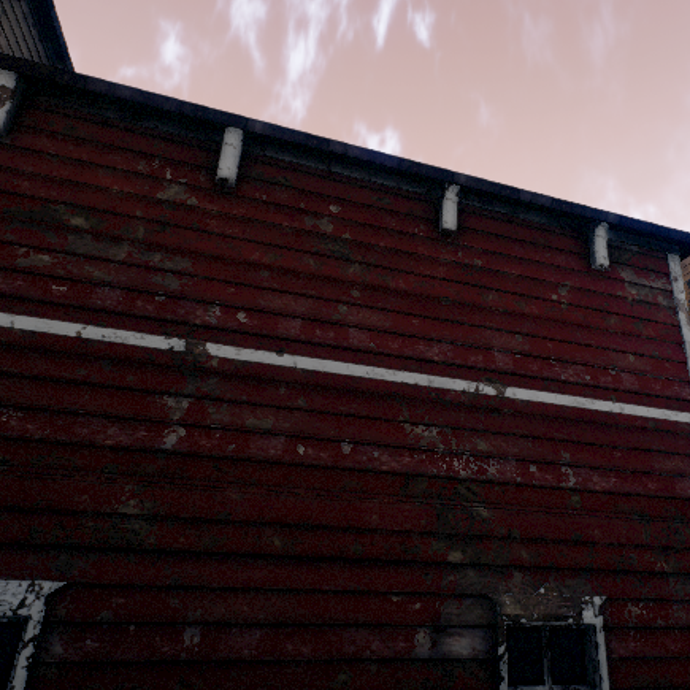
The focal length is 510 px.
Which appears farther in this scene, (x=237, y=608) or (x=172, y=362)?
(x=172, y=362)

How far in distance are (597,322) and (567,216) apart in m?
1.23

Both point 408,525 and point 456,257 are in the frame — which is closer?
point 408,525

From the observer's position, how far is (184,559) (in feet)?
11.7

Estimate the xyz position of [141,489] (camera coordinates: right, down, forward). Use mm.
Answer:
(-1378, 989, 3635)

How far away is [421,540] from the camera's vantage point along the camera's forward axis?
3.92 meters

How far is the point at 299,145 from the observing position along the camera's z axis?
187 inches

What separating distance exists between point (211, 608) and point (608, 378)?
13.1 feet

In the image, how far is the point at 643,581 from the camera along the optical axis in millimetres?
4183

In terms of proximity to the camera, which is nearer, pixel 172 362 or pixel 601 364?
pixel 172 362

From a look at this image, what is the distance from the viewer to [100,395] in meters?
3.80

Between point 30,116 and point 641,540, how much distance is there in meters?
6.35

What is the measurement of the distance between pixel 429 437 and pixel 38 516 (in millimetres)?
2797

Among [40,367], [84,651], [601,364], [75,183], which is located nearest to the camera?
[84,651]

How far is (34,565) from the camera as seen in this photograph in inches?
133

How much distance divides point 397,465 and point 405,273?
1.78 m

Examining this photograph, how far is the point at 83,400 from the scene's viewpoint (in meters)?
3.77

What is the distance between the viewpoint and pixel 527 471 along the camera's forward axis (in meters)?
4.30

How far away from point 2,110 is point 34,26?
546 centimetres

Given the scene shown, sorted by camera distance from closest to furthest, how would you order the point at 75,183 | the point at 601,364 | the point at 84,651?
1. the point at 84,651
2. the point at 75,183
3. the point at 601,364

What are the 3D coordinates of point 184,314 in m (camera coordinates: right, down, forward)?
(-1.25, -0.24, 4.14)

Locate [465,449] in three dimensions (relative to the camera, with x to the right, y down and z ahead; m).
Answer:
(1.04, 0.89, 4.24)

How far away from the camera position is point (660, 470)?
4589mm
